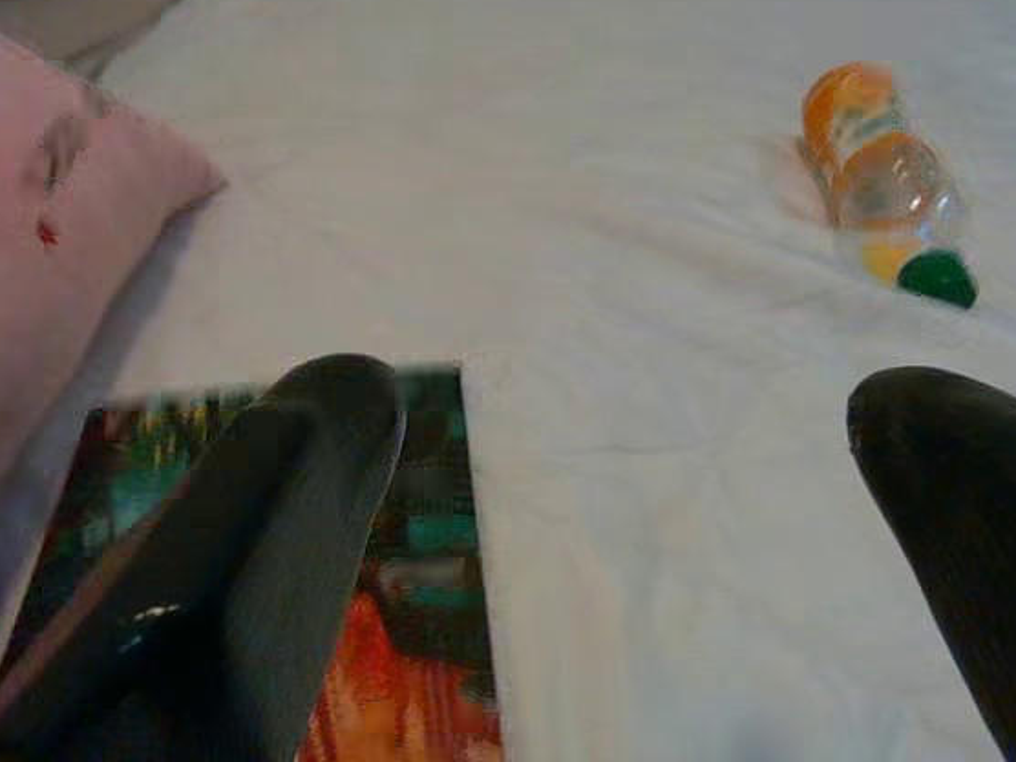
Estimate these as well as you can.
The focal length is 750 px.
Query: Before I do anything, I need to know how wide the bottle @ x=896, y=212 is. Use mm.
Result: approx. 64 mm
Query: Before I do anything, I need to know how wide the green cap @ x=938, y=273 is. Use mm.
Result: approx. 22 mm
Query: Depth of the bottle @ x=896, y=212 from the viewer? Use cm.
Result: approx. 39.1 cm
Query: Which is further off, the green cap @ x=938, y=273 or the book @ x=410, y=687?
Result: the green cap
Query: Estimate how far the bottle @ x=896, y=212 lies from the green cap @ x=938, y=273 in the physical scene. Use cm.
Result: approx. 5.9 cm
